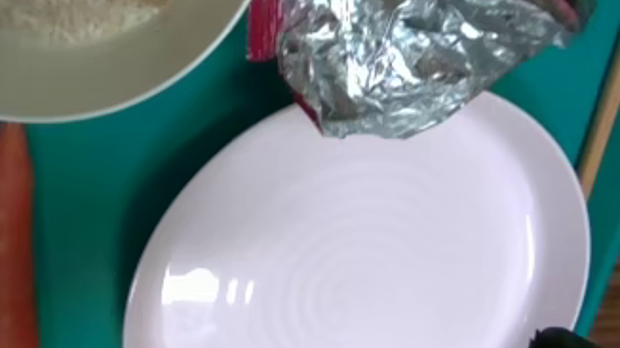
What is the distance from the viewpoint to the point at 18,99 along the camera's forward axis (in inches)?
6.11

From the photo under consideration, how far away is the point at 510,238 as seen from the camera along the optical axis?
0.886 feet

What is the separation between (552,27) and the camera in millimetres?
177

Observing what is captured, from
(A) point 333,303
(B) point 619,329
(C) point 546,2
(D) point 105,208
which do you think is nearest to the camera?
(C) point 546,2

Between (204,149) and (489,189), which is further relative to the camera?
(489,189)

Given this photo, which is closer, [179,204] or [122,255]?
[179,204]

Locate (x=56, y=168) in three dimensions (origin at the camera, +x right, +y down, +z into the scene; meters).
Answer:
(-0.085, -0.002, 0.199)

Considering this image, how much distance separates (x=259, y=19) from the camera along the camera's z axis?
17.1 cm

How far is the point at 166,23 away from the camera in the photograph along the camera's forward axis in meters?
0.18

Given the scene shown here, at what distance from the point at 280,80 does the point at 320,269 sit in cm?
7.8

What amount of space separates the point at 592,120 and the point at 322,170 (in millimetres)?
119

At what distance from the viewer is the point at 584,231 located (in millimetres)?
259

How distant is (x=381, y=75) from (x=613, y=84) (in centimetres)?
12.7

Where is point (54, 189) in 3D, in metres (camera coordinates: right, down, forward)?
(-0.087, 0.005, 0.201)

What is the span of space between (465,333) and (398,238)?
0.06 meters

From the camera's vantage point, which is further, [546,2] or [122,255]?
[122,255]

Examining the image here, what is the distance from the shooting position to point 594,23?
0.824 ft

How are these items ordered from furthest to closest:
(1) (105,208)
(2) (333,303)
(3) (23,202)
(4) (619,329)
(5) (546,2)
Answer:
1. (4) (619,329)
2. (2) (333,303)
3. (1) (105,208)
4. (3) (23,202)
5. (5) (546,2)

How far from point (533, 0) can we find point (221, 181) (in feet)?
0.36

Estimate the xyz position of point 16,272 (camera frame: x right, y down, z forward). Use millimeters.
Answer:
(-94, 32, 190)

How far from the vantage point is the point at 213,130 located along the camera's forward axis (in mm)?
214

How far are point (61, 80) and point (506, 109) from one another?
151 millimetres

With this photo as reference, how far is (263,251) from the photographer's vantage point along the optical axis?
0.23 meters
